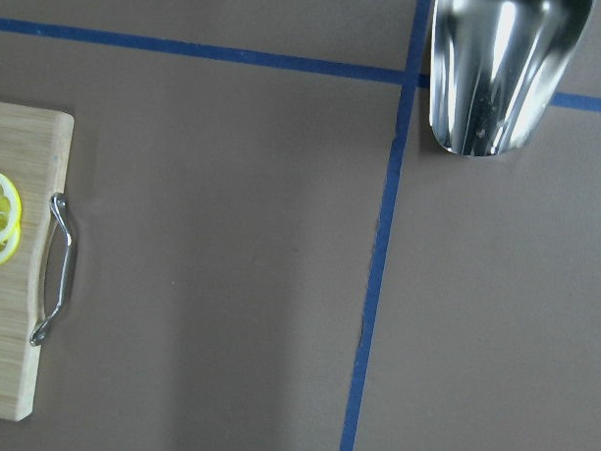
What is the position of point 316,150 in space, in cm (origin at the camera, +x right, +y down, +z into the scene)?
(1.2, -5.6, 34.3)

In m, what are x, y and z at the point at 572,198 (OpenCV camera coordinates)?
(0.199, -0.019, 0.331)

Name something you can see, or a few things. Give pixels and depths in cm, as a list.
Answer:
- metal scoop [501, 68]: 31.0 cm

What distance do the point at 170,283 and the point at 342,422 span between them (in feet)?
0.558

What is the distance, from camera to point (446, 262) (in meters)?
0.339

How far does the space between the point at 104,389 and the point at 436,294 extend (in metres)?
0.269

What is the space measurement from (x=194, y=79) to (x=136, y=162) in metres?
0.079

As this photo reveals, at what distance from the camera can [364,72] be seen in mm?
338

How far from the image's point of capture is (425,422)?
0.344 meters

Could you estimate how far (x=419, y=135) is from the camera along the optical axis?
1.105 ft

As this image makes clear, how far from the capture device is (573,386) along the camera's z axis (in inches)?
13.20

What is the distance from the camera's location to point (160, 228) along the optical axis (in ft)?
1.159

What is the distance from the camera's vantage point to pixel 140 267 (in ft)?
1.167

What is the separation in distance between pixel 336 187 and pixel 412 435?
0.198m

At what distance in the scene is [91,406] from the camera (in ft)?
1.188
